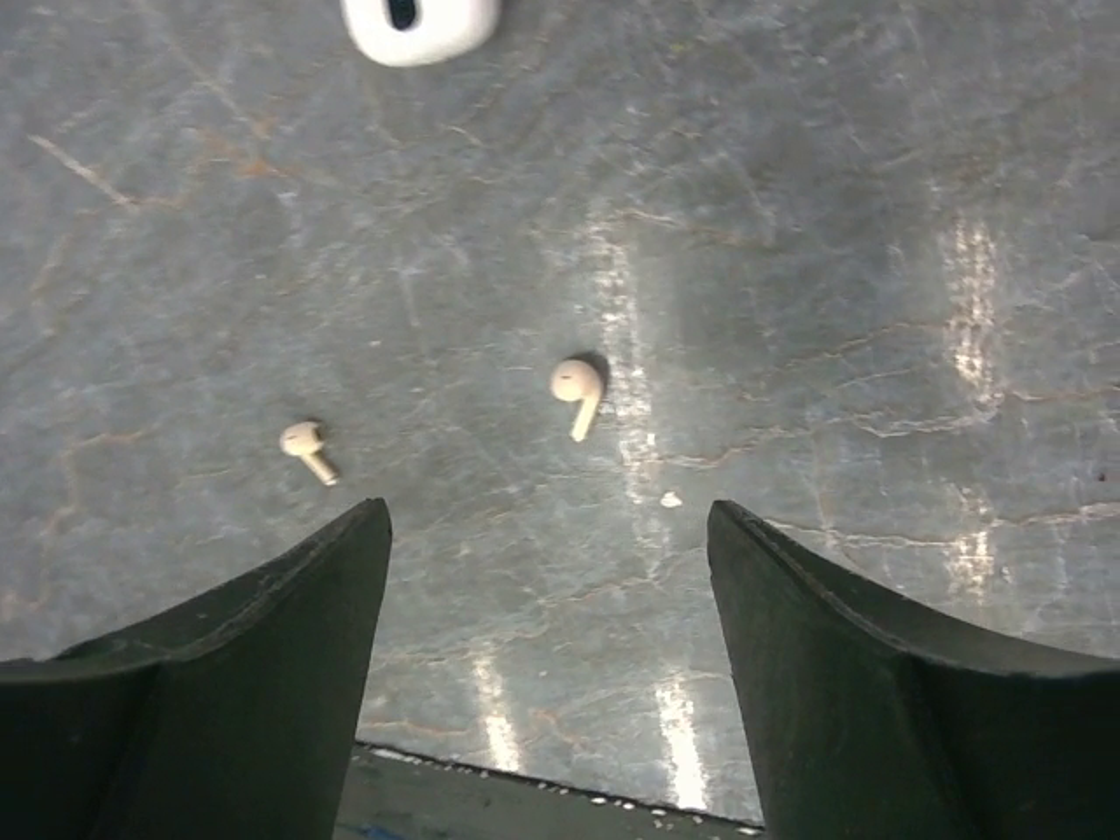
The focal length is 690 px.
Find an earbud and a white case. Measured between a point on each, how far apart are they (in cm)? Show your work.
Earbud: pixel (578, 384), depth: about 24.1 cm
White case: pixel (448, 27), depth: about 21.0 cm
Difference across the image: about 11.7 cm
Depth difference = 24.1 - 21.0 = 3.1 cm
Distance = sqrt(difference across the image^2 + depth difference^2) = sqrt(11.7^2 + 3.1^2) = 12.1 cm
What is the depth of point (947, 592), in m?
0.226
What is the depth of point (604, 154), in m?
0.224
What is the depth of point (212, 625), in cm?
8.2
